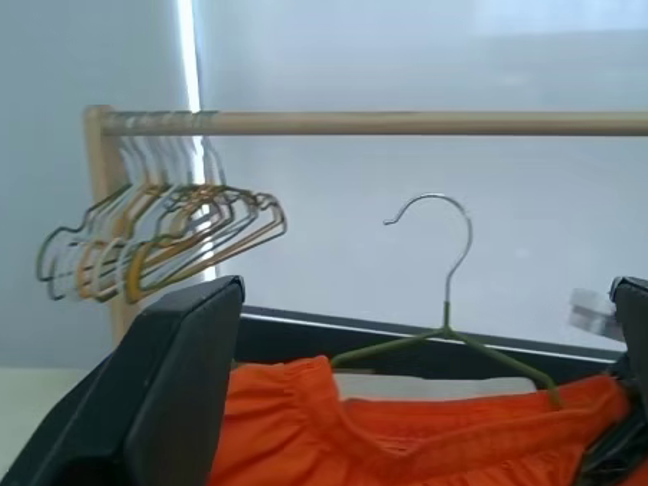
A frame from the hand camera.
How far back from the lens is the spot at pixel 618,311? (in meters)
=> 0.101 meters
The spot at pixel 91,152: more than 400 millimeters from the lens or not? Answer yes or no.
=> Yes
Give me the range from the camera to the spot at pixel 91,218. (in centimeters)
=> 73.7 centimeters
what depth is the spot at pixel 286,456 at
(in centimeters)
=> 33.5 centimeters
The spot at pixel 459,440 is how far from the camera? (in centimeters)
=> 34.5 centimeters
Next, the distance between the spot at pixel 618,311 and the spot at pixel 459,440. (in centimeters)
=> 26.9 centimeters
